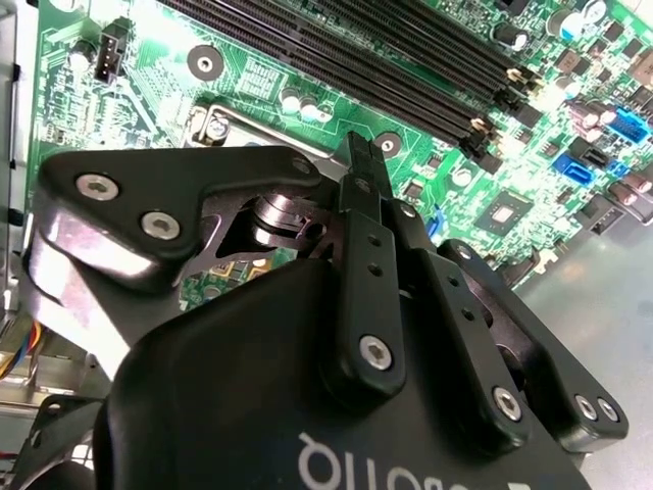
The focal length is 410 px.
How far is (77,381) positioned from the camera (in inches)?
7.30

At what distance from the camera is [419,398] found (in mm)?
76

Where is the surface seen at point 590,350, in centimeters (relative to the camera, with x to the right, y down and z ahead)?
(13.9, 5.6, 20.9)

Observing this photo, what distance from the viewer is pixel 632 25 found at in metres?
0.14

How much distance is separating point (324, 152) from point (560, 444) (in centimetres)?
12.3

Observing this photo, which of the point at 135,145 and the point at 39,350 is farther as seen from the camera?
the point at 39,350

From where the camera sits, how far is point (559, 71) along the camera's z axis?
152 mm

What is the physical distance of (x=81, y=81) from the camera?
137 millimetres

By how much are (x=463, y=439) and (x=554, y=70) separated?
14.3 cm

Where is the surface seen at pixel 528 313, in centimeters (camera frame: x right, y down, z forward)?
(5.9, 2.0, 11.7)

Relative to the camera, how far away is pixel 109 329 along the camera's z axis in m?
0.07

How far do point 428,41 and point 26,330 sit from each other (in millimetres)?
214

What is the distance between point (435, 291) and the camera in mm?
97

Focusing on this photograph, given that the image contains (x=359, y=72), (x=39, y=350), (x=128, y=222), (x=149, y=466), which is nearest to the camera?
(x=149, y=466)

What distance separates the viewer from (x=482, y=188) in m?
0.18

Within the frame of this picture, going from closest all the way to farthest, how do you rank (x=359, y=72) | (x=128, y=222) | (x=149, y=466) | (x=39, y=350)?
(x=149, y=466) → (x=128, y=222) → (x=359, y=72) → (x=39, y=350)

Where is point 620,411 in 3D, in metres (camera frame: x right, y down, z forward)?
(0.073, 0.042, 0.099)

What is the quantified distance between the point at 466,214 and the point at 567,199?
0.160 feet

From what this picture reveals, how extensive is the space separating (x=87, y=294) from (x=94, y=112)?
0.327ft

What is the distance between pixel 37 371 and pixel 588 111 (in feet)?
0.85

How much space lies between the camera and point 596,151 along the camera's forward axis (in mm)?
170

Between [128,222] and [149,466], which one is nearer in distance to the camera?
[149,466]

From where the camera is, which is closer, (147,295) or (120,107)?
(147,295)
